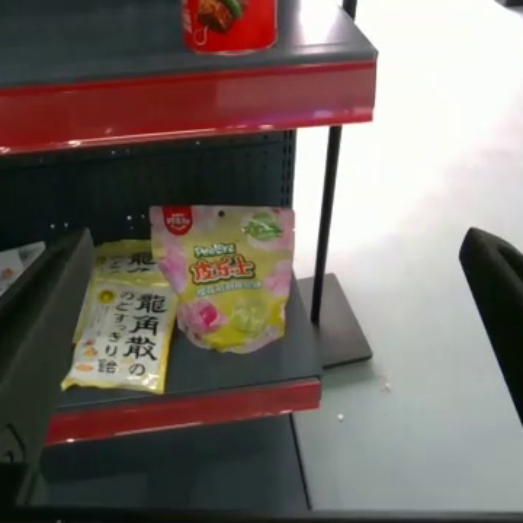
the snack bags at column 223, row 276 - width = 152 mm.
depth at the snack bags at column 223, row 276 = 588 mm.
